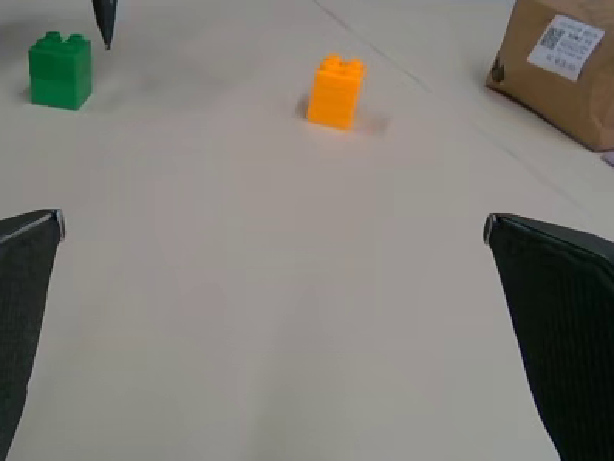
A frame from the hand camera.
viewer distance to pixel <532, 296>: 9 centimeters
farther from viewpoint pixel <365, 457> vs pixel <327, 90>: pixel <327, 90>
larger camera distance pixel <47, 76> or pixel <353, 3>: pixel <353, 3>
z offset pixel <491, 85> from pixel <40, 51>: 18 centimeters
measured distance pixel <40, 51> to pixel <353, 3>: 44 centimeters
